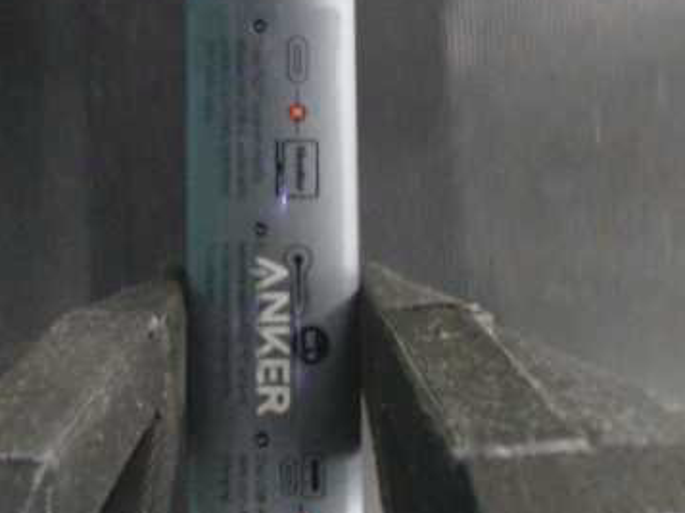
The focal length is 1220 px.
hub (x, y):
<269, 77>
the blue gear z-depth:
Blue gear not visible
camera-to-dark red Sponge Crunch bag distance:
Dark red Sponge Crunch bag not visible
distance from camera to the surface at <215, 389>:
0.150 m
